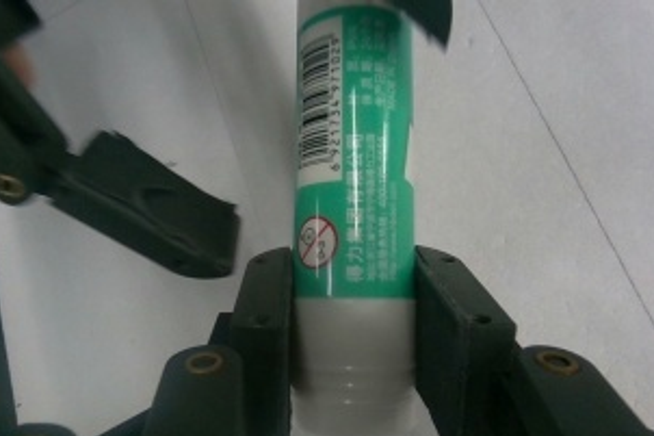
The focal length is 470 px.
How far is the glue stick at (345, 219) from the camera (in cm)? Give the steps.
Real size ≈ 1.9 cm
Endpoints: (295, 219), (412, 219)
Size in pixels = 412 − 295 = 117 px
Depth = focal length × real size ÷ size in pixels = 470 × 1.9 ÷ 117 = 7.6 cm
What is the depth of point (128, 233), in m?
0.102
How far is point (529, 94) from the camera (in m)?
0.140
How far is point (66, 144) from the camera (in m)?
0.099
